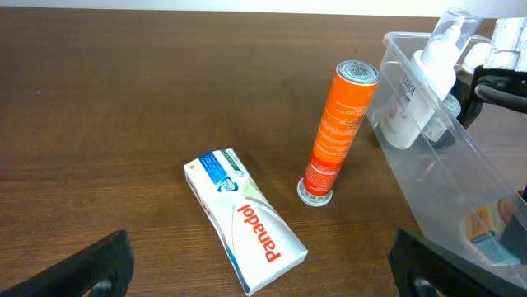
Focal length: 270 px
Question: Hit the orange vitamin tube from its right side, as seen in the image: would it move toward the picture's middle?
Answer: yes

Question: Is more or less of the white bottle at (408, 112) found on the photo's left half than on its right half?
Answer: less

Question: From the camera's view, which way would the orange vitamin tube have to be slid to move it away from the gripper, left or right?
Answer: right

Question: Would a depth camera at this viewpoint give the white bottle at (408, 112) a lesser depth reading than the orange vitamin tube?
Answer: no

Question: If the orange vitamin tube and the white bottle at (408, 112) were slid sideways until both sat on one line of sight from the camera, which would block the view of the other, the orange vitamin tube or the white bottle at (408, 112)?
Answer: the orange vitamin tube

